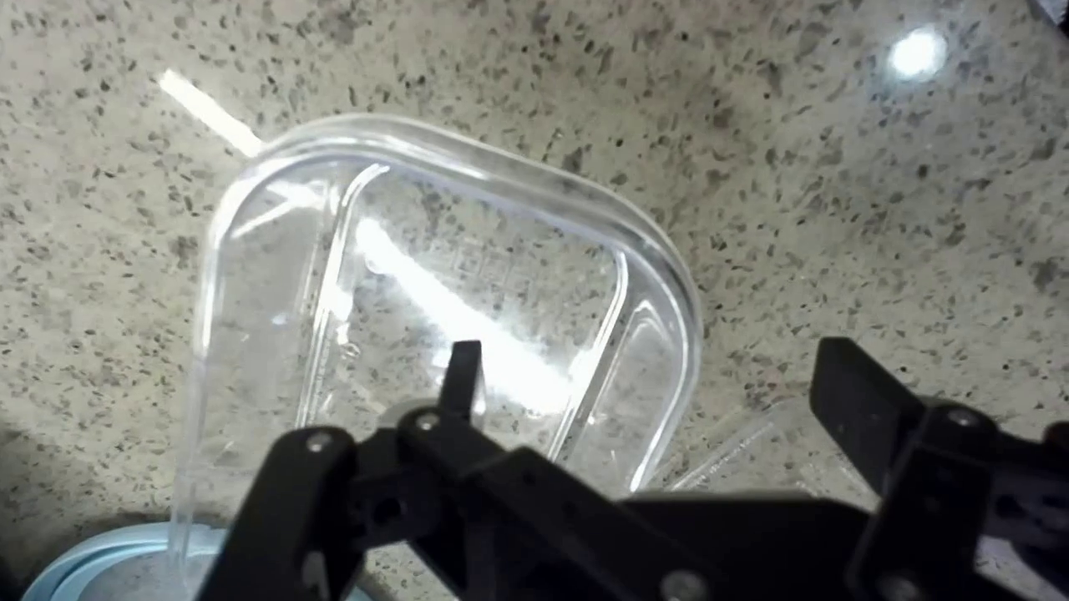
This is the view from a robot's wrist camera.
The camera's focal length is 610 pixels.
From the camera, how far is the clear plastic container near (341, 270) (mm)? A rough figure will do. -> I'd estimate 213 millimetres.
